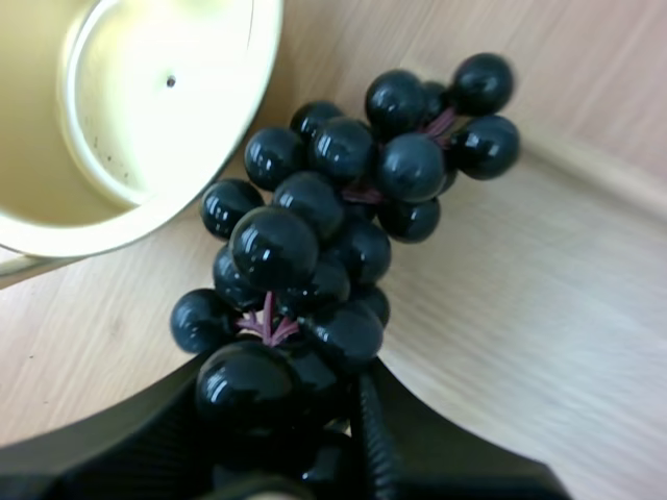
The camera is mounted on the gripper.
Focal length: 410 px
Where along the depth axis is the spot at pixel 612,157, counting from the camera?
17.1 cm
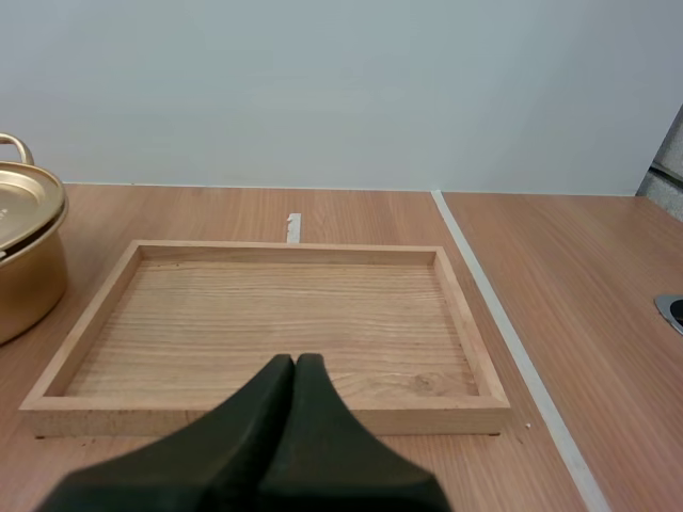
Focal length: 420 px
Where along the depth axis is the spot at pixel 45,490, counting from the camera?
20.1 cm
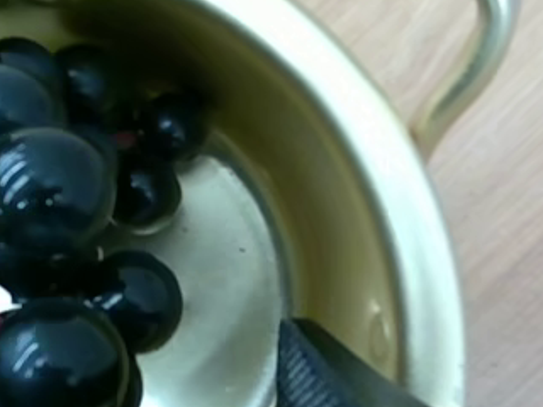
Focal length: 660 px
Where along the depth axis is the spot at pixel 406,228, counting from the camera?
12.0 cm
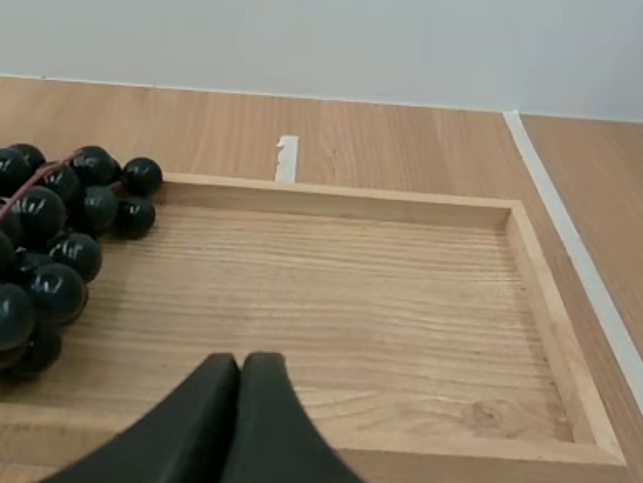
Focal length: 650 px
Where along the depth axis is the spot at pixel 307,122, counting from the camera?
45.2 cm
